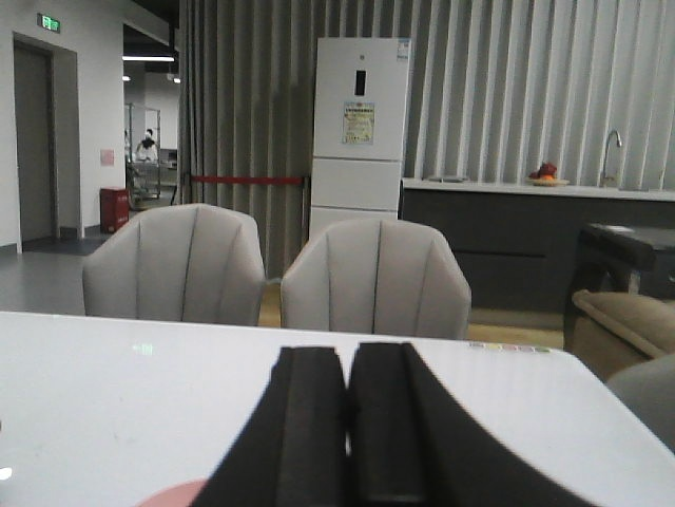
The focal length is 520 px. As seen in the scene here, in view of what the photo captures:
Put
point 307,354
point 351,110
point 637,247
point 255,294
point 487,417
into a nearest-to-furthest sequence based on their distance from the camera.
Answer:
point 307,354 < point 487,417 < point 255,294 < point 637,247 < point 351,110

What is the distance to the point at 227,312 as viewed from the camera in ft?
4.477

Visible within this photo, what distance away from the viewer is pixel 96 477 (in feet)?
1.671

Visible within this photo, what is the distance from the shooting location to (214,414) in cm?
64.5

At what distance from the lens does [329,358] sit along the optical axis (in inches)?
4.40

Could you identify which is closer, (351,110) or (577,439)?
(577,439)

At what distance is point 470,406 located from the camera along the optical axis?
0.693m

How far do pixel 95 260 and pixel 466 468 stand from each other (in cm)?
141.1

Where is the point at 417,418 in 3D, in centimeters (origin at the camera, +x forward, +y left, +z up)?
(9.0, -1.4, -3.1)

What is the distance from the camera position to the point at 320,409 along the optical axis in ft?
0.306

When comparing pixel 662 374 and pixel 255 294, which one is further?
pixel 255 294

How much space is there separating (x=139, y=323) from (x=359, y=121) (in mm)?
2388

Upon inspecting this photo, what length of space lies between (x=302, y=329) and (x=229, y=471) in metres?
1.230

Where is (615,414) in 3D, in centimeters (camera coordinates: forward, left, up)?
(69.0, -36.9, -22.8)

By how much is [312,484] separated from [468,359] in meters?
0.820

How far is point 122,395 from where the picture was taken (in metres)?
0.684

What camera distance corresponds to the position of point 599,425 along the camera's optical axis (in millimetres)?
660

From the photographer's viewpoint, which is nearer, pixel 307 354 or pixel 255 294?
pixel 307 354

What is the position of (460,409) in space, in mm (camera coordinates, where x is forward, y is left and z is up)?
(89, -21, -29)

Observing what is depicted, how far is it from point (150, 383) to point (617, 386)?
26.02 inches

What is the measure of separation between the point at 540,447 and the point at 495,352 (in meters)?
0.287

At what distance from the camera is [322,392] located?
98 millimetres

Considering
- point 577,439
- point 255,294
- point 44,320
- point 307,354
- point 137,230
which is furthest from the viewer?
point 137,230
